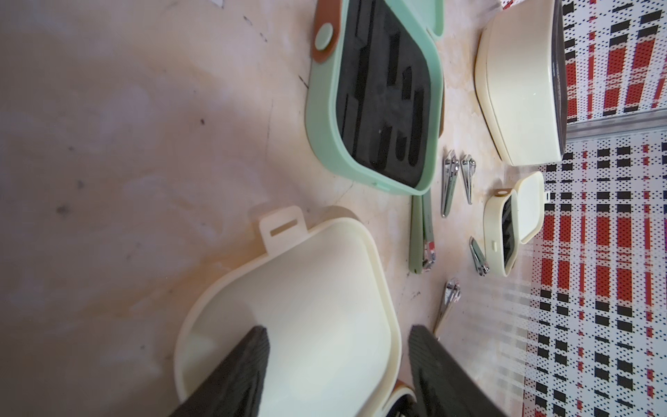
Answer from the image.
depth reading for point 137,75 - 7.3 cm
point 196,103 / point 558,177 distance - 91.9 cm
point 229,205 to point 137,75 straight line - 4.7 cm
depth to point 229,205 - 9.3 cm
